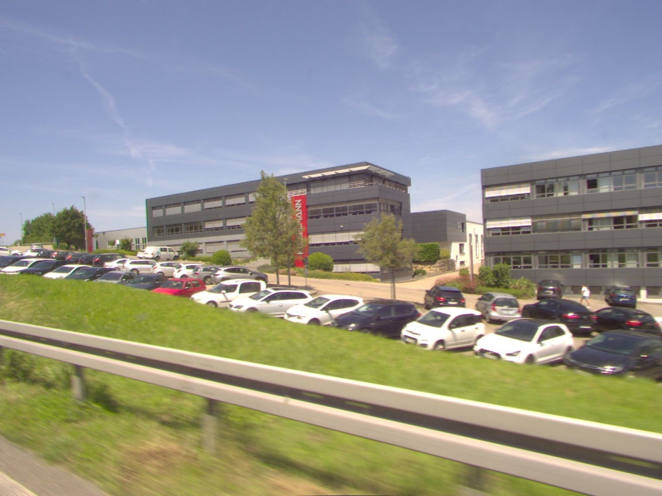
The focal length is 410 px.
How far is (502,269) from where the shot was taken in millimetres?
35700

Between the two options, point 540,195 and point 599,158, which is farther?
point 540,195

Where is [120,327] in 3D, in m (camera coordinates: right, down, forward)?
(-4.65, 1.70, 9.14)

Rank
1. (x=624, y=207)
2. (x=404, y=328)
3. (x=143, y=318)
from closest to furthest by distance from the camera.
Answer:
(x=143, y=318) → (x=404, y=328) → (x=624, y=207)

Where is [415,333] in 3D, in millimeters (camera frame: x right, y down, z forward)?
(3108, 3022, 14805)

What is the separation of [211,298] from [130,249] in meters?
64.6

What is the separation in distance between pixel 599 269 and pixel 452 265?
3444 centimetres

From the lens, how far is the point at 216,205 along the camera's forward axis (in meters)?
66.9

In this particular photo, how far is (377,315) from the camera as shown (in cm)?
1632

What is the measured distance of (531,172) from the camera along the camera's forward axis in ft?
125

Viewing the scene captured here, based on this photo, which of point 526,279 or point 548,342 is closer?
point 548,342

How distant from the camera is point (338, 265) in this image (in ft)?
166

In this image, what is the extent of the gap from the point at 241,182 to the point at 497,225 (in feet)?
128

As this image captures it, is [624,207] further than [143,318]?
Yes

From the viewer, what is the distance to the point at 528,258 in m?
47.0

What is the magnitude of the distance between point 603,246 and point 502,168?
11.3 metres

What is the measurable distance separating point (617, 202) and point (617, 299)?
9.17 meters

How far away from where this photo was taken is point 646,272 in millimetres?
33359

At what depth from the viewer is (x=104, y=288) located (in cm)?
1641

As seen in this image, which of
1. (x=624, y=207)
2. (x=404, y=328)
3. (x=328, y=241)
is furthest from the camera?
(x=328, y=241)

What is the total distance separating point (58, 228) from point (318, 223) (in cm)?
5755

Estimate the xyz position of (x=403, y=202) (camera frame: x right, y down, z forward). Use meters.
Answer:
(9.62, -5.75, 53.47)

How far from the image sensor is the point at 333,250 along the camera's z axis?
50699 millimetres
